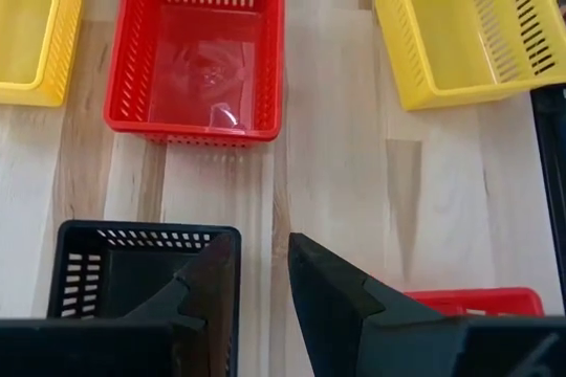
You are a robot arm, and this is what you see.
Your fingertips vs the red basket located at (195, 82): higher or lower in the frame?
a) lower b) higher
a

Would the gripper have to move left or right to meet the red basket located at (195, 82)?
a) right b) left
b

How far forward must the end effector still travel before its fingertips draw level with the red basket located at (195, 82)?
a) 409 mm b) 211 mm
b

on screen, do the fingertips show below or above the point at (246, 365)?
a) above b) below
a

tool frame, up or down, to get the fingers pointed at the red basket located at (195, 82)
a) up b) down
a

